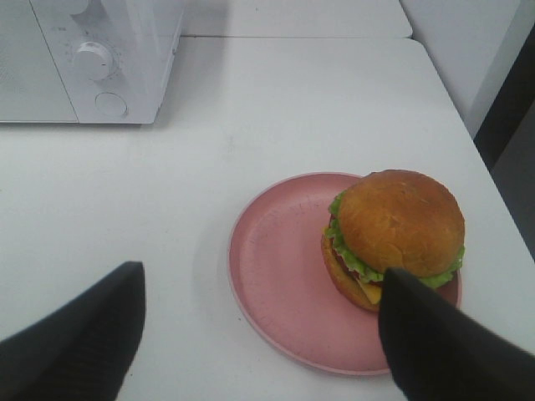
Robot, how far forward along the approach axis is the burger at pixel (394,238) from your fingertips (centimeters)? Round it. -> 16 cm
Could you work out how far sideways the hand must move to line up with the burger at pixel (394,238) (centimeters)? Round it. -> Right: 9 cm
